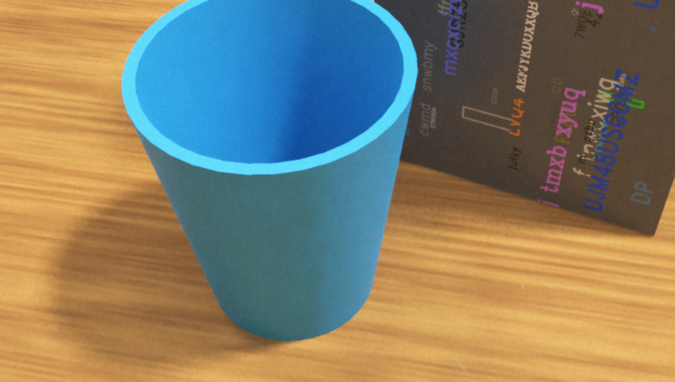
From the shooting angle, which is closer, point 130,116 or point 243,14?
point 130,116

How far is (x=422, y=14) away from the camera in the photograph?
0.247 m

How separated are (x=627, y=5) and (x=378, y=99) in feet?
0.208

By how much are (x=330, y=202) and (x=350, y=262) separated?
3.1 cm

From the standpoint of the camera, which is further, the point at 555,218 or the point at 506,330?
the point at 555,218

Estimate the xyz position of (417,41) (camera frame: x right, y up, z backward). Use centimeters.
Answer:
(2.2, 4.1, -25.4)

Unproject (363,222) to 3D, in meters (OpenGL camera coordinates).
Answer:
(0.006, -0.007, -0.215)

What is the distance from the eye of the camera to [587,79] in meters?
0.239

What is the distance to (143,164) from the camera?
0.295 metres

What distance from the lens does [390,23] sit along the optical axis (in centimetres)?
21.6

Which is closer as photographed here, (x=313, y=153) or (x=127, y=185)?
(x=313, y=153)

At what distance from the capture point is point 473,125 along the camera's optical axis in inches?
10.54

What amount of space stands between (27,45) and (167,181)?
0.531 ft

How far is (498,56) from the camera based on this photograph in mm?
246

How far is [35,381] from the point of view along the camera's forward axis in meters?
0.243

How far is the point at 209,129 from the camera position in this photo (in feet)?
0.801

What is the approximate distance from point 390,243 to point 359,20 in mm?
74
